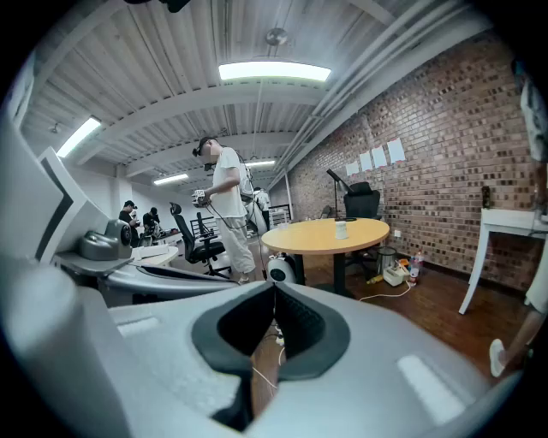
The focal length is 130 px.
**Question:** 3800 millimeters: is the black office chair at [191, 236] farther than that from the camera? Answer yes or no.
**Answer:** No.

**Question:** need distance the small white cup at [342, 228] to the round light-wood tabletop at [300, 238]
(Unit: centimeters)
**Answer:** Estimated: 28.5 centimeters.

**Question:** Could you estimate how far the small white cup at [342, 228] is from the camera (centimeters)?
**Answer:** I'd estimate 65.8 centimeters.

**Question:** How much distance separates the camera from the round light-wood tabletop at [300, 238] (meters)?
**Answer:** The depth is 0.840 meters.

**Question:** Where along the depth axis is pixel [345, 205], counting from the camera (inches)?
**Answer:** 70.1 inches or so.

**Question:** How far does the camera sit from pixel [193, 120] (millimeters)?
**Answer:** Estimated at 2022 millimeters.

